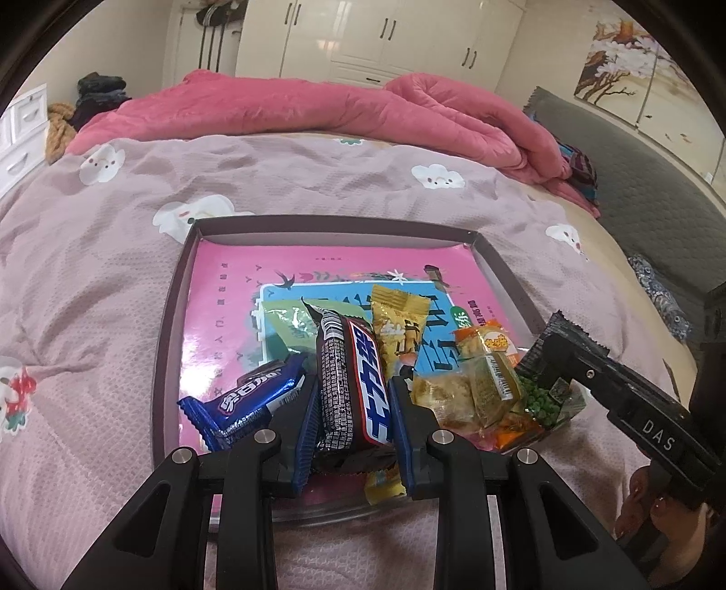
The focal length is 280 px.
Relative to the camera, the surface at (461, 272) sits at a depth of 27.9 centimeters.
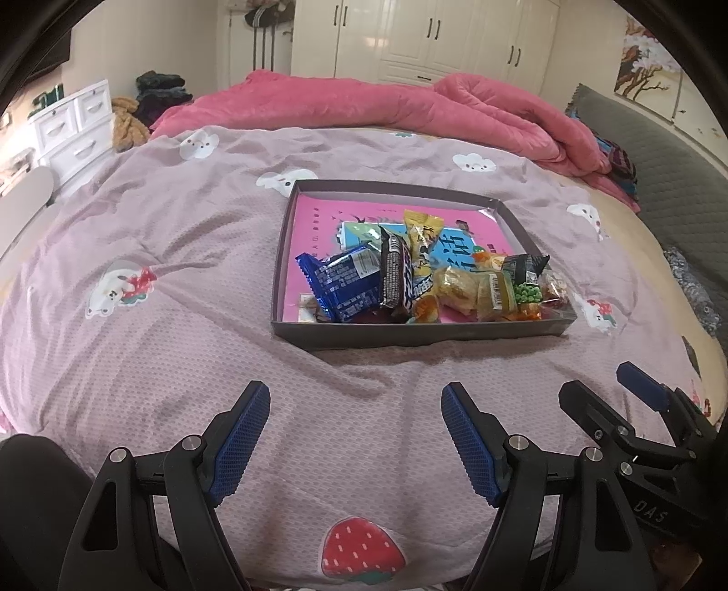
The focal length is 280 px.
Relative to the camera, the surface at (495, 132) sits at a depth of 63.6 centimeters.
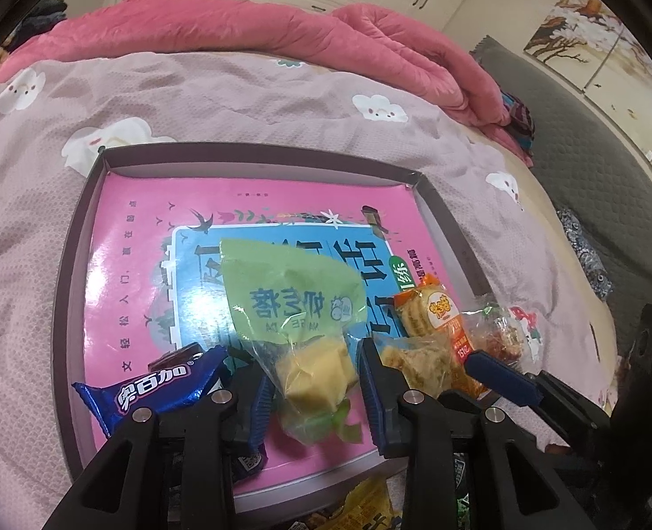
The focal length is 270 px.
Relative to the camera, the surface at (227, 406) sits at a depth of 7.0 centimeters.
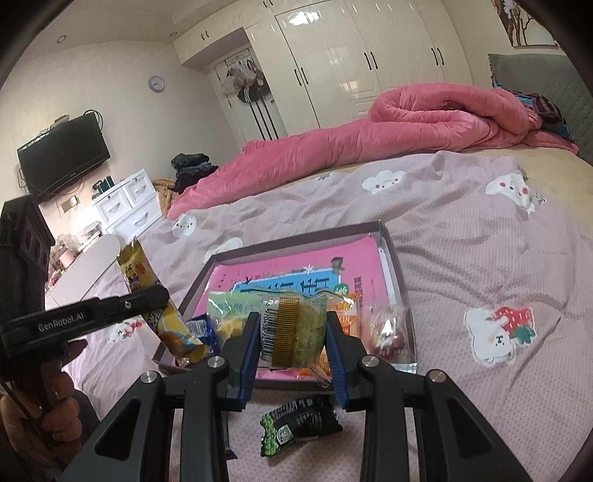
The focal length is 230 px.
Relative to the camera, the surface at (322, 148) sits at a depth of 67.5 centimeters.
